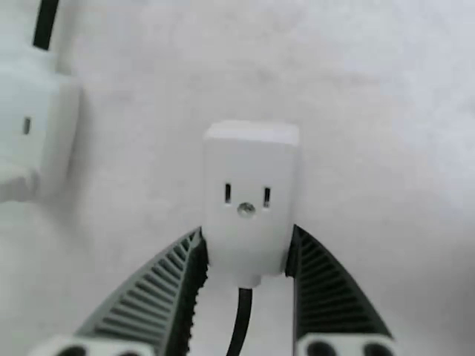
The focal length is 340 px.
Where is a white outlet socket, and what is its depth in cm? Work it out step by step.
Position in the image: (249, 156)
Edges: (205, 203), (292, 205)
Span in pixels = √((292 − 205)² + (205 − 203)²) = 87 px
True span ≈ 2.8 cm
Depth = focal length × true span / span in pixels = 340 × 2.8 / 87 = 10.9 cm
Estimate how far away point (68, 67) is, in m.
0.112
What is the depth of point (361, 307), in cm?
8.8
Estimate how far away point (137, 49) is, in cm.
11.0
